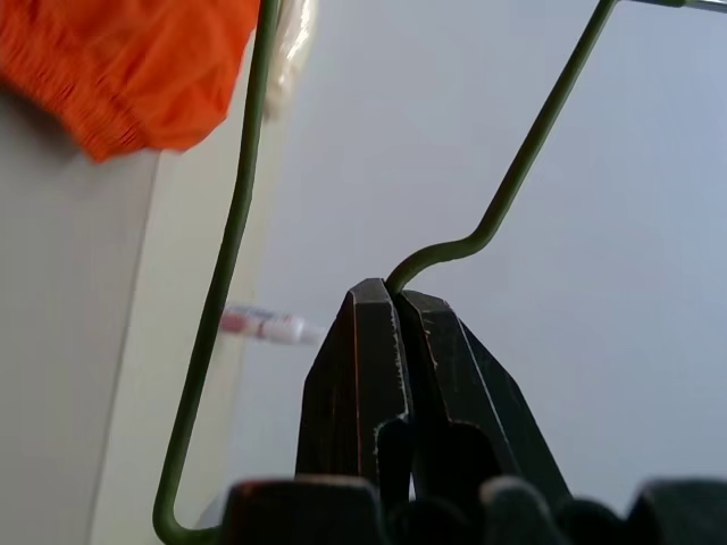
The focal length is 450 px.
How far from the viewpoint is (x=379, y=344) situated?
0.225ft

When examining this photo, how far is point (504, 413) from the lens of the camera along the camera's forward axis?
6.1cm

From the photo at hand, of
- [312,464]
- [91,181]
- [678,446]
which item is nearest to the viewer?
[312,464]

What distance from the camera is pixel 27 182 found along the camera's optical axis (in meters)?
0.21

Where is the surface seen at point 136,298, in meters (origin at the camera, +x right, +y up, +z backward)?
(-0.166, -0.020, -0.335)

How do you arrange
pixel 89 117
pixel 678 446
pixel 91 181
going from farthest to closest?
pixel 678 446 > pixel 91 181 > pixel 89 117

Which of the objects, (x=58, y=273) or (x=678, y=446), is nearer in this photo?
(x=58, y=273)

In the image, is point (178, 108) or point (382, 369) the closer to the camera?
point (382, 369)

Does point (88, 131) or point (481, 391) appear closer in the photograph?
point (481, 391)

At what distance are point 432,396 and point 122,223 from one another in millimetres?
290

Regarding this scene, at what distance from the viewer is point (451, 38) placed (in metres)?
0.68

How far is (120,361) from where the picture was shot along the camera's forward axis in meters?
0.33

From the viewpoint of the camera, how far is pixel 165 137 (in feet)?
0.79

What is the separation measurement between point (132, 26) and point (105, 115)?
0.133 ft

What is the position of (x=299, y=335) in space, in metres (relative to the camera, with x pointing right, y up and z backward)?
(-0.070, -0.076, -0.531)

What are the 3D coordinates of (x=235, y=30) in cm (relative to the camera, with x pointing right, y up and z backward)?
(-7.4, 14.5, -26.8)

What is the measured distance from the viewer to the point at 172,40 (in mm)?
220

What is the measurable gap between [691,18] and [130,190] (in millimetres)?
767

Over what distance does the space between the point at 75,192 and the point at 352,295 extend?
22.9 centimetres

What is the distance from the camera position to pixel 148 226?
0.33m

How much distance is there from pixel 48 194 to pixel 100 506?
10.17 inches

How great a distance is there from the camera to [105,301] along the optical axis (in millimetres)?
297
